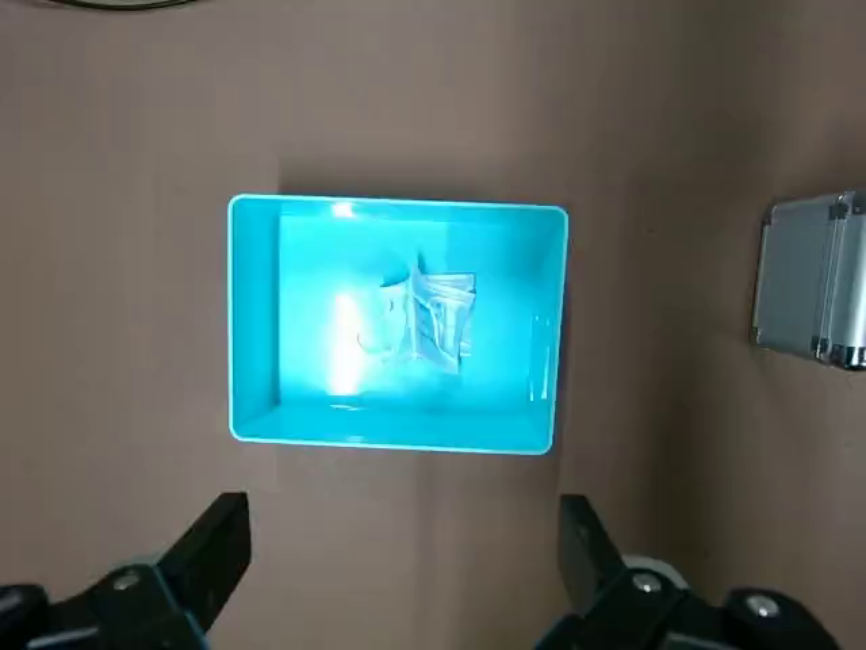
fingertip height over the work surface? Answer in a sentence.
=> The fingertips are 0.450m off the work surface.
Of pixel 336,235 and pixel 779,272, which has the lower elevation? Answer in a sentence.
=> The one that's lower is pixel 336,235.
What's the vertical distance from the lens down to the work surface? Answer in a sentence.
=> The lens's height over the work surface is 0.599m.
